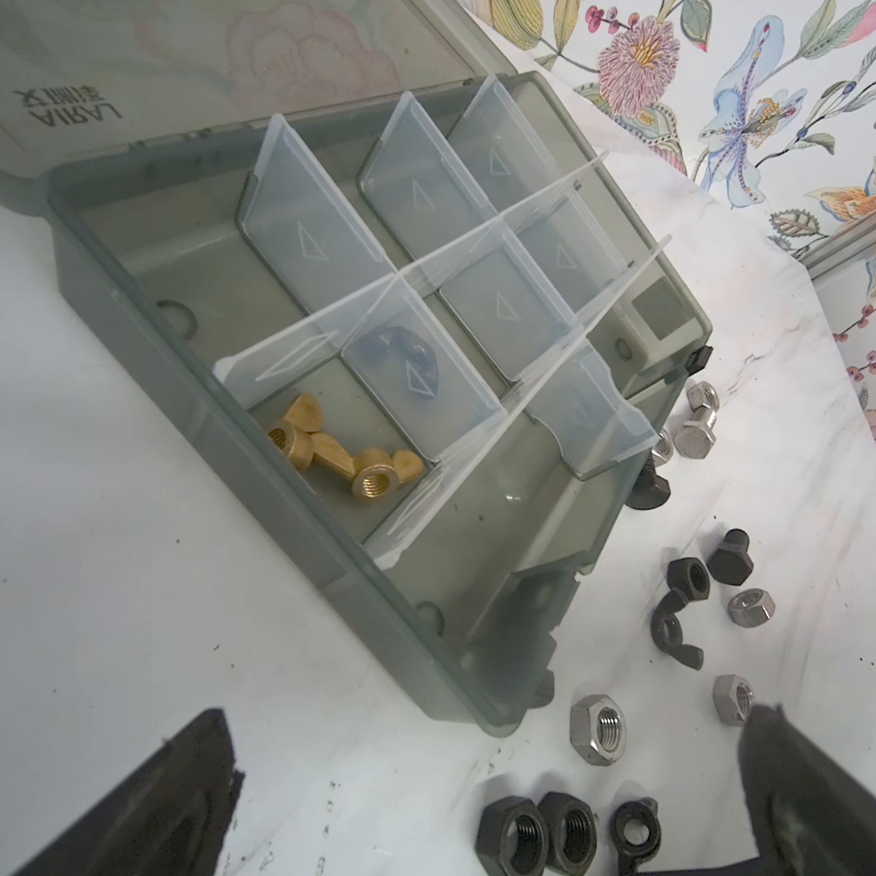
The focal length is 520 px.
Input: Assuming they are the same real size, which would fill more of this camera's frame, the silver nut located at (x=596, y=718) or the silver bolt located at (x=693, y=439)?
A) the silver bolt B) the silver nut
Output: B) the silver nut
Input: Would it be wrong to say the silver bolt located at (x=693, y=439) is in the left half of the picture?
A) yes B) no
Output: A) yes
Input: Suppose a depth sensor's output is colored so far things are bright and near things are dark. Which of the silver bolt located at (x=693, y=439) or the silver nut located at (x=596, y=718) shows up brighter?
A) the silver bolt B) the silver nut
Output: A) the silver bolt
